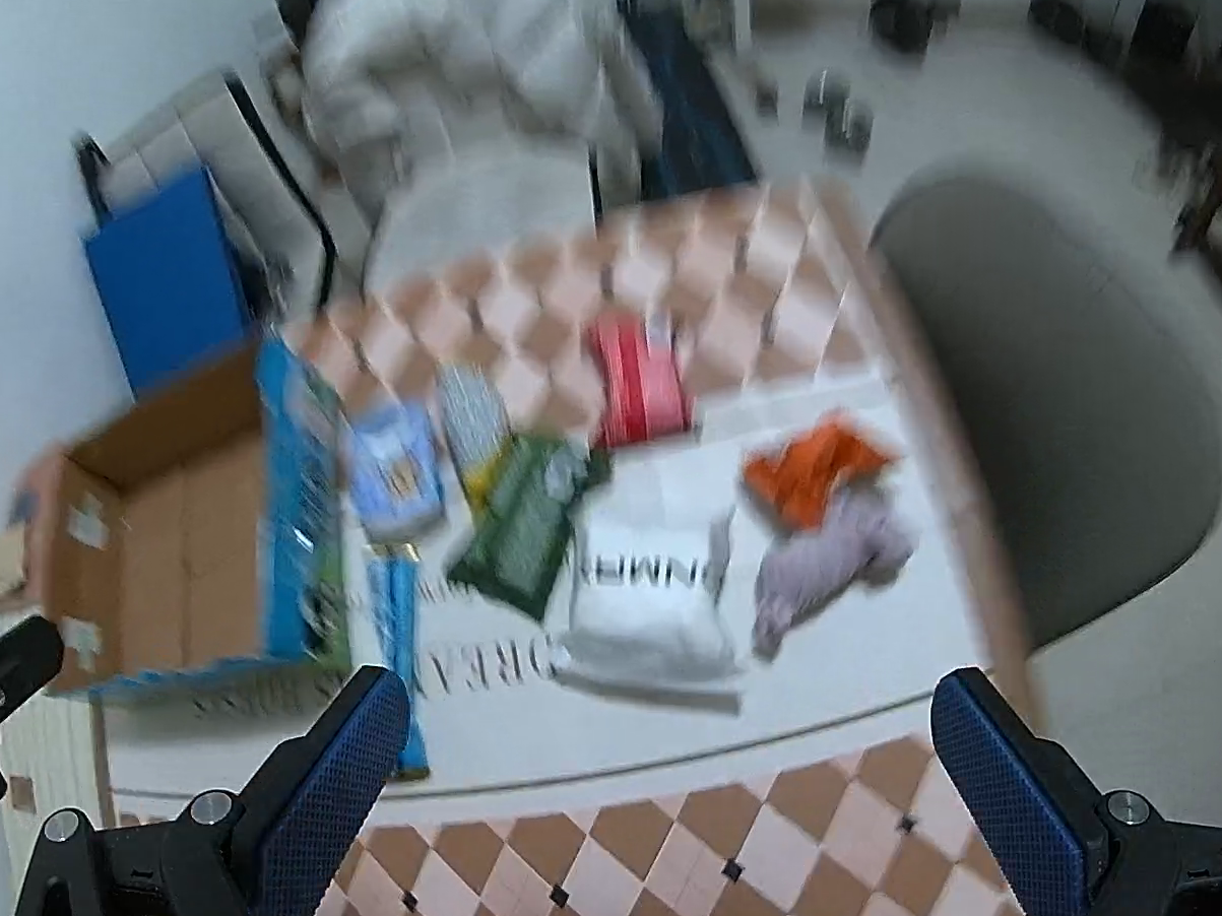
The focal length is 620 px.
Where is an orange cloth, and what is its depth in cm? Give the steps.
Location: (813, 468)
Endpoints: (764, 508), (856, 428)
Size in pixels = √((856 - 764)² + (508 - 428)²) = 122 px
Physical size ≈ 9.0 cm
Depth = focal length × physical size / size in pixels = 620 × 9.0 / 122 = 45.7 cm
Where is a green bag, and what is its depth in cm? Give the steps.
Location: (523, 524)
Endpoints: (494, 600), (564, 440)
Size in pixels = √((564 - 494)² + (600 - 440)²) = 175 px
Physical size ≈ 13.4 cm
Depth = focal length × physical size / size in pixels = 620 × 13.4 / 175 = 47.5 cm
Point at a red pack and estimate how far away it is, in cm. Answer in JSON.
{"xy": [640, 392], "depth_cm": 48.1}
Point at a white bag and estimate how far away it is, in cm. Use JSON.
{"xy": [650, 605], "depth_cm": 41.0}
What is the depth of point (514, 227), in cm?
95.9
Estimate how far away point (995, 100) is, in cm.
156.6
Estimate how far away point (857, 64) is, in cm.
164.6
